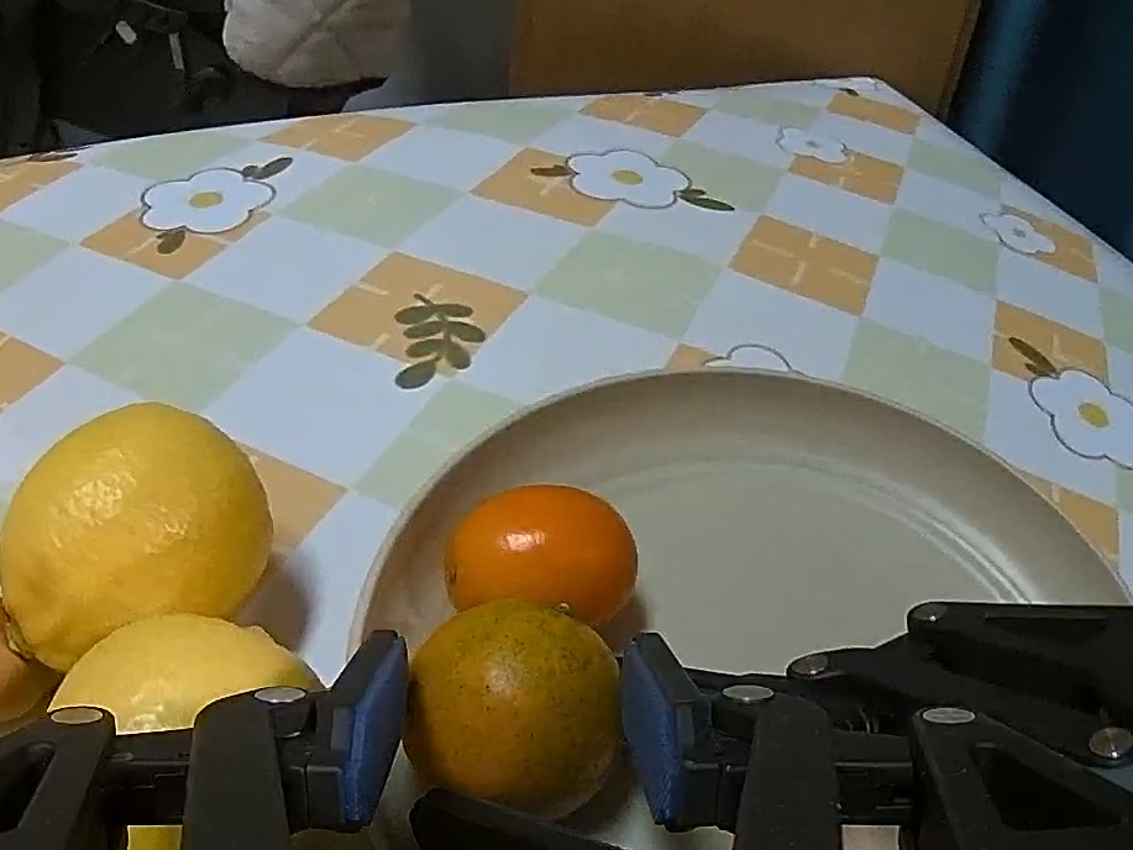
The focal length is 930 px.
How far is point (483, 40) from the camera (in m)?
1.015
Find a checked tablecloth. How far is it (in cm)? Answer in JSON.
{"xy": [409, 294], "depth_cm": 31.7}
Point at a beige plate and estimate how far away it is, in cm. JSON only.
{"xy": [842, 492], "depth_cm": 24.6}
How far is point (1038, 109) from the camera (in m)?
0.530
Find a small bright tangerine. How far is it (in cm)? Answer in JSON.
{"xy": [541, 554], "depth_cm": 19.0}
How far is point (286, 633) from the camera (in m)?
0.212
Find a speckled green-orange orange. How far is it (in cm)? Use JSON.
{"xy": [514, 708], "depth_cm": 15.0}
